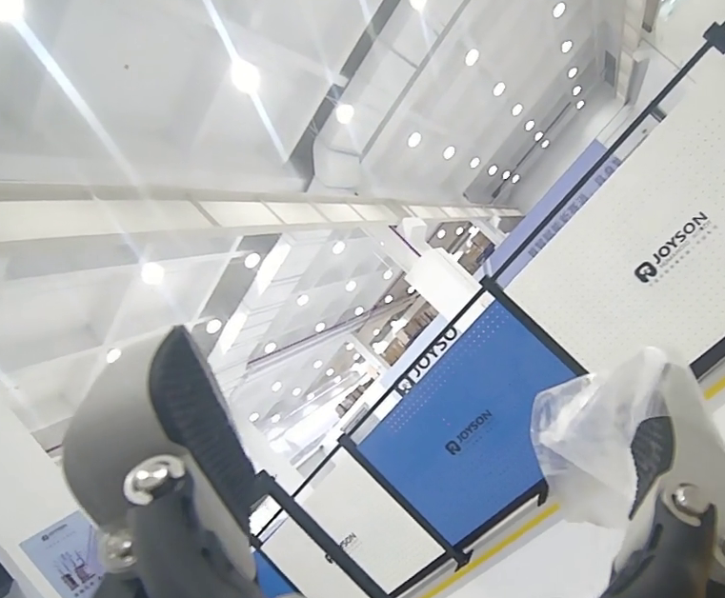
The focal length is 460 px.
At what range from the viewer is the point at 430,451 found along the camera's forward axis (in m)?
2.821

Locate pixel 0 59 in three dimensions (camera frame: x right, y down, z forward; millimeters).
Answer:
(-2982, -1968, 4106)

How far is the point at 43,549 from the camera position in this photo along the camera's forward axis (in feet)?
11.615

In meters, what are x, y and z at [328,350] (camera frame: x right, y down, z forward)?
(-0.404, 0.634, 5.624)

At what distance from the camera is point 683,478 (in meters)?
0.077

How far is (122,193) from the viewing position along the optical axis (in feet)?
17.245

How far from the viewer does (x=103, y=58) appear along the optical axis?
447.0cm

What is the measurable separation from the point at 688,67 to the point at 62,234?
199.65 inches

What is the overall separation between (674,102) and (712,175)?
380mm

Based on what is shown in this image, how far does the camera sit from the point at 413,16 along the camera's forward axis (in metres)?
5.668

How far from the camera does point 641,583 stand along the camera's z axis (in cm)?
6.0

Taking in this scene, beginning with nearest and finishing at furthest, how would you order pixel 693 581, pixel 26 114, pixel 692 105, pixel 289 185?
pixel 693 581 < pixel 692 105 < pixel 26 114 < pixel 289 185

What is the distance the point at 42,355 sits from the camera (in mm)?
5313

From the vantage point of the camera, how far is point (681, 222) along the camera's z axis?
1.973 metres

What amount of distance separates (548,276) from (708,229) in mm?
757

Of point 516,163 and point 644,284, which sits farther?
point 516,163

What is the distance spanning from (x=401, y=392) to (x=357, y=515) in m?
1.041

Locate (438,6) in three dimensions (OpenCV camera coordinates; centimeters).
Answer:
(96.0, -372.1, 592.9)

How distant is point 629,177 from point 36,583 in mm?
4734

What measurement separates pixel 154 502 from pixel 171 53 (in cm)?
559.1

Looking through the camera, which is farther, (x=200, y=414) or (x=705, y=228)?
(x=705, y=228)

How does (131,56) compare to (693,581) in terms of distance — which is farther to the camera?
(131,56)

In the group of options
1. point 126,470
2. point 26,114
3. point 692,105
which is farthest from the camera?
point 26,114
